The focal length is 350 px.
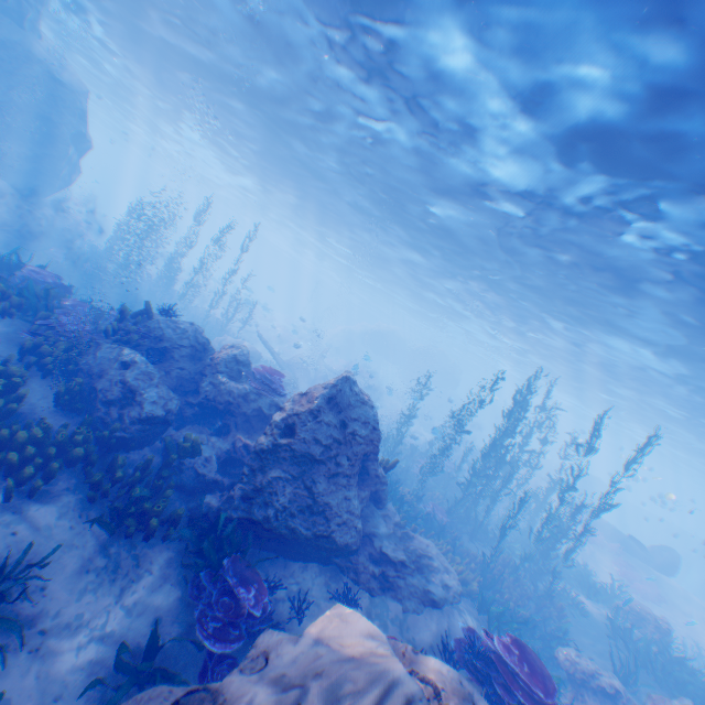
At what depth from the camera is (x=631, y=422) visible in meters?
37.0

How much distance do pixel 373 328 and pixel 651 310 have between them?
33280mm

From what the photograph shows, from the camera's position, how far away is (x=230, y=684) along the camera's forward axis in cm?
395

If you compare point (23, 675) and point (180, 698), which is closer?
point (180, 698)

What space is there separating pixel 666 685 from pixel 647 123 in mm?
17015

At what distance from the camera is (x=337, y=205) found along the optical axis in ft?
79.8

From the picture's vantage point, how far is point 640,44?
20.8 ft

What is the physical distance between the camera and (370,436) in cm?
800

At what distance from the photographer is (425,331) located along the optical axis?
2425 inches

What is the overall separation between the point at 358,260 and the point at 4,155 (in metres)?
26.9

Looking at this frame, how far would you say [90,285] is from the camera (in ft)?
64.3

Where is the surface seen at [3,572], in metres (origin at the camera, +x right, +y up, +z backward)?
(-5.07, -3.19, -5.12)

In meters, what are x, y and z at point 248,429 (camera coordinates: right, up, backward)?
(-2.91, -2.14, -9.87)

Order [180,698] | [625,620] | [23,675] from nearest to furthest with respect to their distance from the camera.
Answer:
[180,698]
[23,675]
[625,620]

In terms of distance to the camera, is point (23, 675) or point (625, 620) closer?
point (23, 675)

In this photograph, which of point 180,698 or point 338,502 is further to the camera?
point 338,502

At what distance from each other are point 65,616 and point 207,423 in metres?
5.33

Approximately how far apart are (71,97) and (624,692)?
33.1 m

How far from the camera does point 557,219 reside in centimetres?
1233

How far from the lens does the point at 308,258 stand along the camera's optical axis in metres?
58.0

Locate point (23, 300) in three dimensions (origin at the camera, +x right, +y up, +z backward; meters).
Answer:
(-8.13, 1.29, -8.72)

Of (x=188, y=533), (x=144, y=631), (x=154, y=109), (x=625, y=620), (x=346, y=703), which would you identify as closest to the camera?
(x=346, y=703)

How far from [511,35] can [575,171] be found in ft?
13.5
